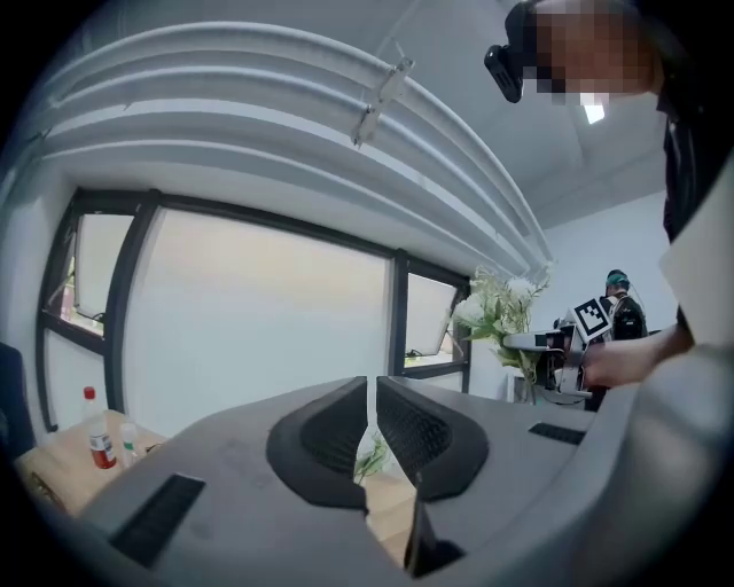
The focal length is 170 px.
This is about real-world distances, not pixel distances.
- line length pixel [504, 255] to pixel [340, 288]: 63.4 inches
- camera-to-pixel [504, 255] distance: 56.9 inches
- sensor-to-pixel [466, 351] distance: 55.6 inches
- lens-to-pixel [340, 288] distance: 41.1 inches
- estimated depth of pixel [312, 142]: 25.0 inches
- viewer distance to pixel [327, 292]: 39.5 inches
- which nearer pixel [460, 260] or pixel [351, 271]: pixel [351, 271]
